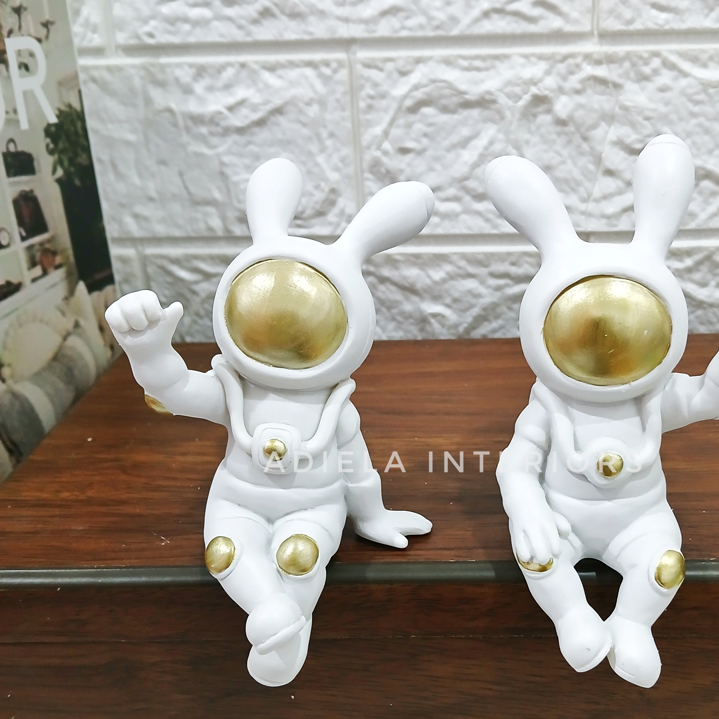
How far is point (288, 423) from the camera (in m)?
0.202
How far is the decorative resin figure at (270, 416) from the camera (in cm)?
23.2
